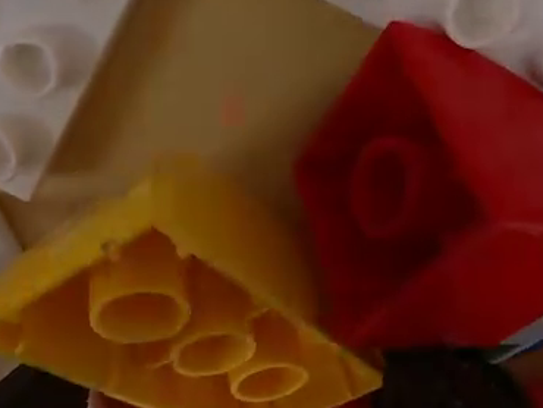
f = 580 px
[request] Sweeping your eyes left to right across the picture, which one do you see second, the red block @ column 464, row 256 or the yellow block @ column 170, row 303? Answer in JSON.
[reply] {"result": "the red block"}
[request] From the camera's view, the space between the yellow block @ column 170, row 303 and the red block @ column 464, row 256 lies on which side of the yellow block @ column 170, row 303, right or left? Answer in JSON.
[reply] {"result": "right"}
